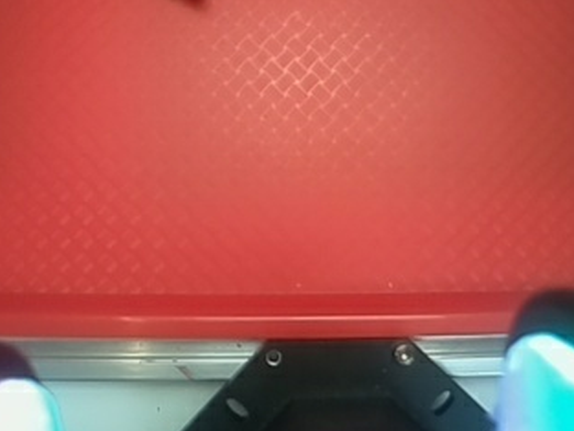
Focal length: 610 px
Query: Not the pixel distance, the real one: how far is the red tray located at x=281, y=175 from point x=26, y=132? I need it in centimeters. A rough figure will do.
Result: The distance is about 13 cm.
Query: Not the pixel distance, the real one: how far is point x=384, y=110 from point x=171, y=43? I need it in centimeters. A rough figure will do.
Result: The distance is about 11 cm.
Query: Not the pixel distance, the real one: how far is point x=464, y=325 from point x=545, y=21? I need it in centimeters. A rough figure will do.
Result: The distance is about 16 cm.
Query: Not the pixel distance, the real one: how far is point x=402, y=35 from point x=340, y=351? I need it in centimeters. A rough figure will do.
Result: The distance is about 16 cm.
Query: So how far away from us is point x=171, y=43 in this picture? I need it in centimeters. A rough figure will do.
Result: About 30 cm.
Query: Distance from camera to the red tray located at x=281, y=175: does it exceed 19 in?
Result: No.
